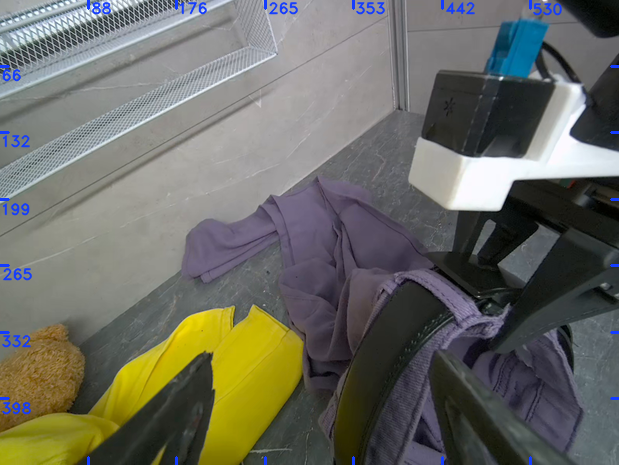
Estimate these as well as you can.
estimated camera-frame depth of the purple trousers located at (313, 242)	526 mm
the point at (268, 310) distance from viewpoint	462 mm
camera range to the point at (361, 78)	688 mm
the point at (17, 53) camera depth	332 mm
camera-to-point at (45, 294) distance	490 mm
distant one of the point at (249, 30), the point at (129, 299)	The point at (129, 299)
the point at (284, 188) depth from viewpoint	688 mm
